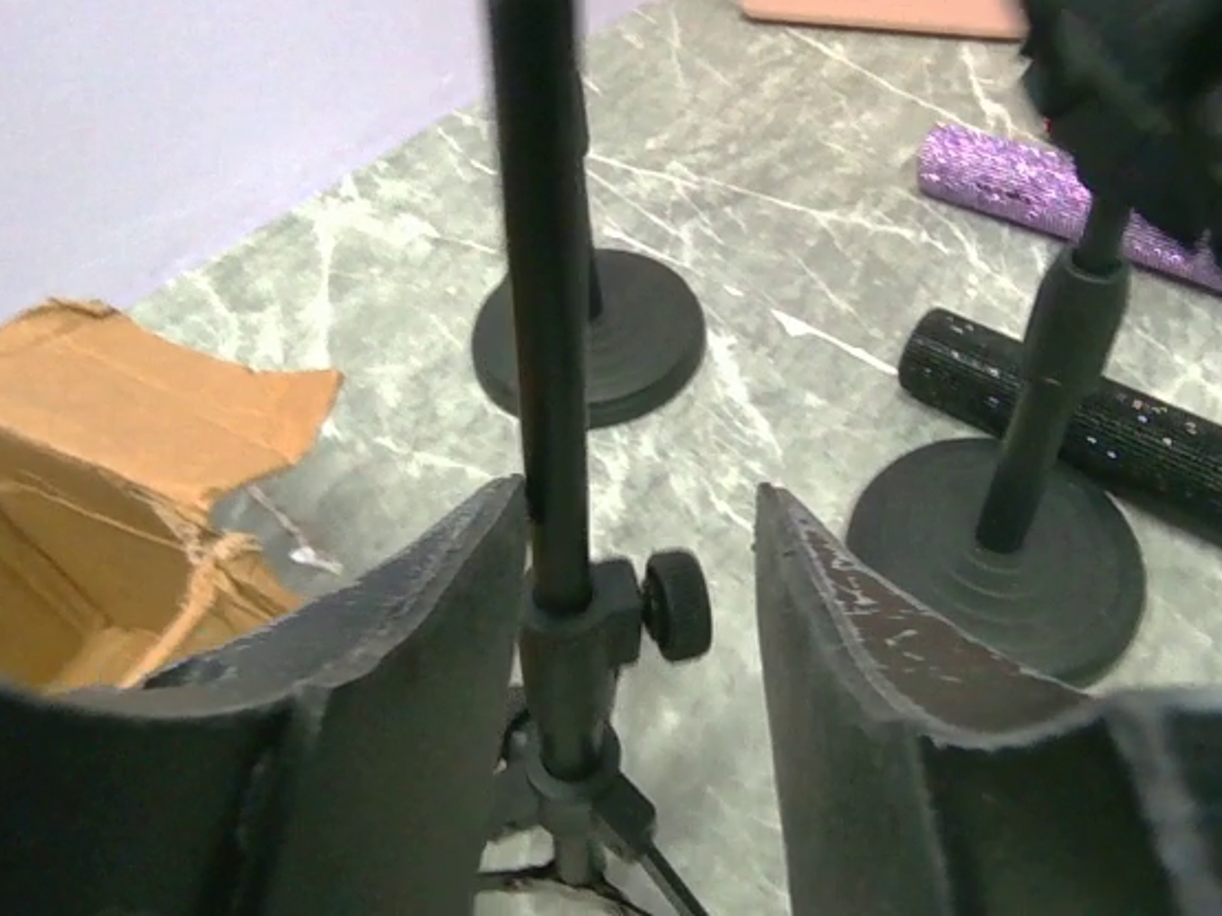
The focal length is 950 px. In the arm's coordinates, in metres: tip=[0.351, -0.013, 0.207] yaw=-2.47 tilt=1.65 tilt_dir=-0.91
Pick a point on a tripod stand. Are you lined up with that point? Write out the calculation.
Tripod stand: at (569, 800)
Spot straight below the gripper: (711, 887)
Gap right in the image ≈ -0.028 m
Gap up in the image ≈ -0.007 m (as if seen from straight overhead; perspective puts the point's pixel above the landing spot)
Image right, in the arm's axes = (cos(yaw), sin(yaw)) = (cos(-2.47), sin(-2.47)) = (-0.783, -0.622)
Image up, in the arm's axes = (-sin(yaw), cos(yaw)) = (0.622, -0.783)
Move = gap right · image right + gap up · image up = -0.028 · (-0.783, -0.622) + (-0.007) · (0.622, -0.783) = (0.018, 0.023) m
New position = tip + move = (0.351, -0.013) + (0.018, 0.023) = (0.369, 0.010) m
Distance to move = √(0.018² + 0.023²) = 0.029 m
Lined up (within 0.02 m)? 0.029 ≥ 0.02, so no
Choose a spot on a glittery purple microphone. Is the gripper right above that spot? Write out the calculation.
Glittery purple microphone: at (996, 177)
Spot straight below the gripper: (711, 887)
Gap right in the image ≈ 0.153 m
Gap up in the image ≈ 0.326 m
Image right, in the arm's axes = (cos(yaw), sin(yaw)) = (cos(-2.47), sin(-2.47)) = (-0.783, -0.622)
Image up, in the arm's axes = (-sin(yaw), cos(yaw)) = (0.622, -0.783)
Move = gap right · image right + gap up · image up = 0.153 · (-0.783, -0.622) + 0.326 · (0.622, -0.783) = (0.083, -0.350) m
New position = tip + move = (0.351, -0.013) + (0.083, -0.350) = (0.434, -0.363) m
Distance to move = √(0.083² + (-0.350)²) = 0.360 m
Lined up (within 0.02 m)? 0.360 ≥ 0.02, so no
